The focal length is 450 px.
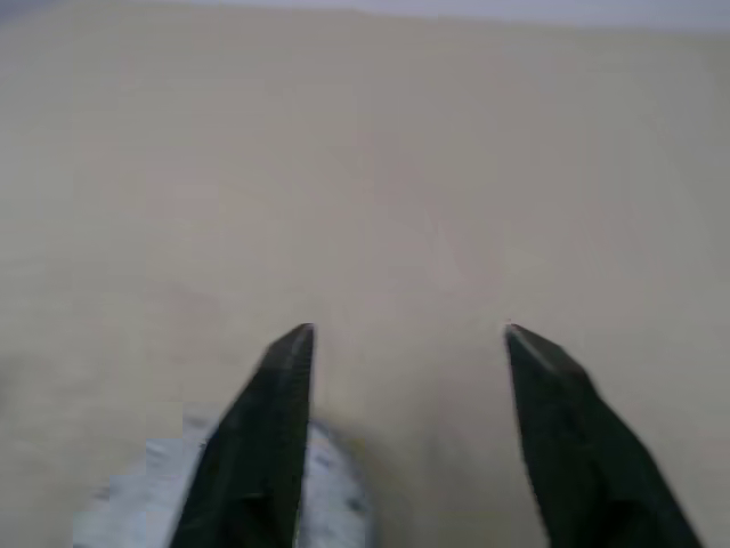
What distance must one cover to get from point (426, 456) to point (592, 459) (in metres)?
0.08

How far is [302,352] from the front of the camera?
3.63 inches

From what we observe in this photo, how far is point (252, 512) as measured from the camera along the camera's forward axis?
6.4 centimetres

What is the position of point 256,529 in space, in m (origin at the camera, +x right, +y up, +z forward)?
(-0.015, -0.037, 0.065)

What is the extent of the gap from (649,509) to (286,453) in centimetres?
5.2

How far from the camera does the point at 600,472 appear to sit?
65 millimetres

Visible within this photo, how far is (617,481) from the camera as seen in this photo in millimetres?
64

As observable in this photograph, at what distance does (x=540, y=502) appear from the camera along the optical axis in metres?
0.08

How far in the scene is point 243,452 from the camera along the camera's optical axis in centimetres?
6.7

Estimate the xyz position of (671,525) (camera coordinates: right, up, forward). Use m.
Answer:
(0.041, -0.033, 0.058)

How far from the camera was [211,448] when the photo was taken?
0.229 feet

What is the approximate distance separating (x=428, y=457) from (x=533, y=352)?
6.6 centimetres

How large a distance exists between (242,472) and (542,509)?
0.05 metres

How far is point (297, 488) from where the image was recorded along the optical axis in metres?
0.08

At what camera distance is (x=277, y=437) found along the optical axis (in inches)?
2.76

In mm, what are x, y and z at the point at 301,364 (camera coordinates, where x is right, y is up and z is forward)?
(-11, -18, 90)
